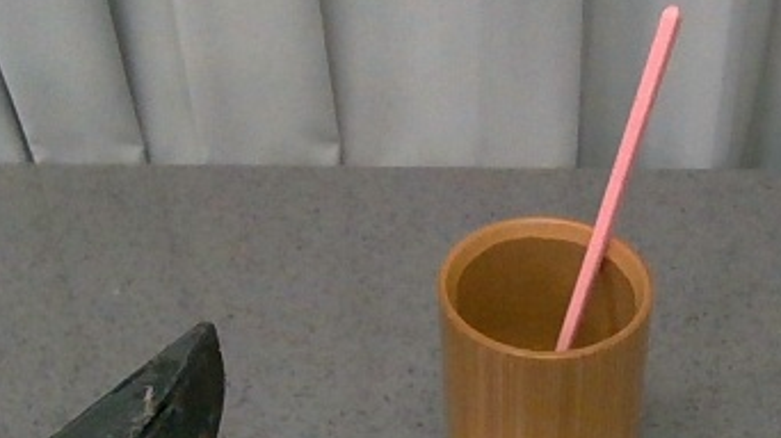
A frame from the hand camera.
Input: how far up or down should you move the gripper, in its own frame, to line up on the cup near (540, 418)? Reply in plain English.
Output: The TCP, moving up or down in the gripper's frame to center on the cup near (540, 418), needs to go 7.2 in down.
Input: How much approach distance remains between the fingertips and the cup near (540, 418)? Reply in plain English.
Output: Ignoring sideways offset, the cup near (540, 418) is ahead of the fingertips along the tool axis by 6.3 in.
